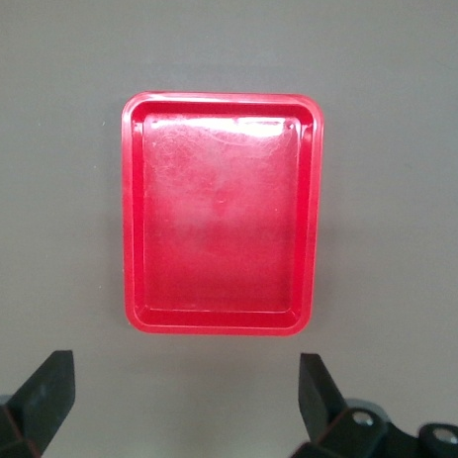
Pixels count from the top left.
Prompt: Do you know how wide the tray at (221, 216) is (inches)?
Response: 10.4 in

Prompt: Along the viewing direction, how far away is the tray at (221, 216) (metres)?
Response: 0.547 m

